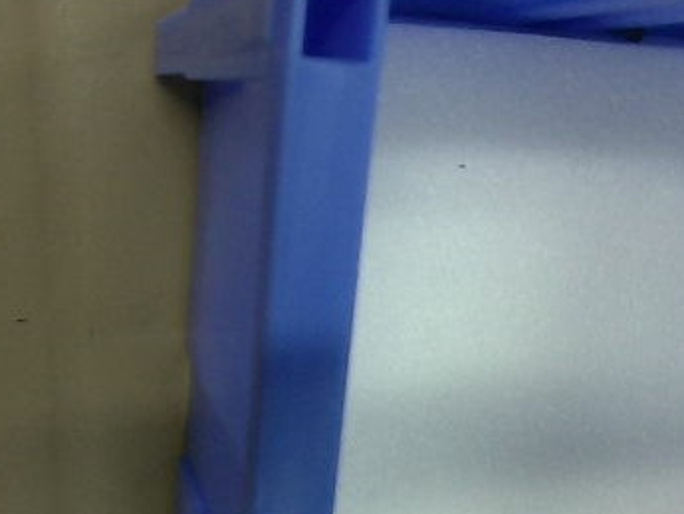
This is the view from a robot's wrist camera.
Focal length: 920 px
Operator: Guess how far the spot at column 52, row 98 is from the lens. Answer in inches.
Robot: Maybe 8.3 inches.
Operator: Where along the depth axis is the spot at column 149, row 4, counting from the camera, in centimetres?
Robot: Estimated at 21.3 centimetres.
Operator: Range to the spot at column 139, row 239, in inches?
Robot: Around 8.8 inches.
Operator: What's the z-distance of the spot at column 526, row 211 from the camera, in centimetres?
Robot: Approximately 24.3 centimetres.
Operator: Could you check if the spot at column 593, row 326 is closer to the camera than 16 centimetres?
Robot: nope
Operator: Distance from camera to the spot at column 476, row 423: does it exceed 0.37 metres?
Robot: nope
